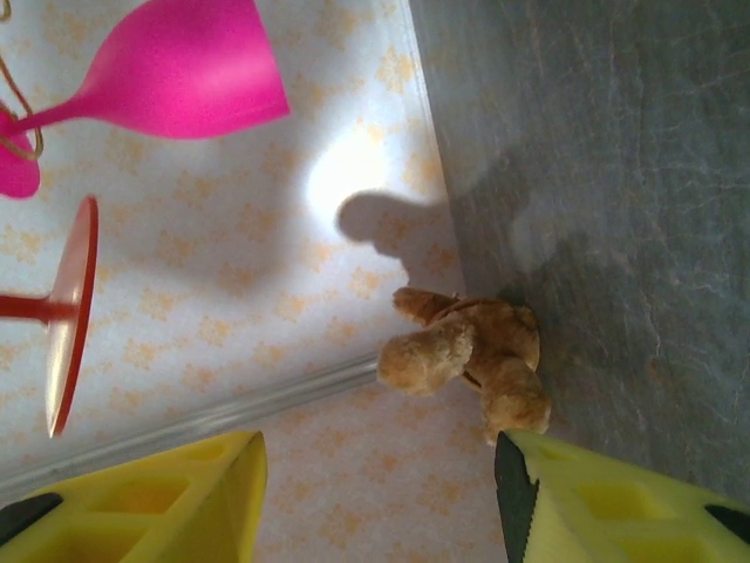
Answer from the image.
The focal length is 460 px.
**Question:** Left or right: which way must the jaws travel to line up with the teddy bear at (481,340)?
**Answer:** right

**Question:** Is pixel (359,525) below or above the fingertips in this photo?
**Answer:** below

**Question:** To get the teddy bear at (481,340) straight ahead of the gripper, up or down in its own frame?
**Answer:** down

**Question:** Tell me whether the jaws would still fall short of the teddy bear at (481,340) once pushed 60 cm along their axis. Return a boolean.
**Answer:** false

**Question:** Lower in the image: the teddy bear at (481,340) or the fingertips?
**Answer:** the fingertips

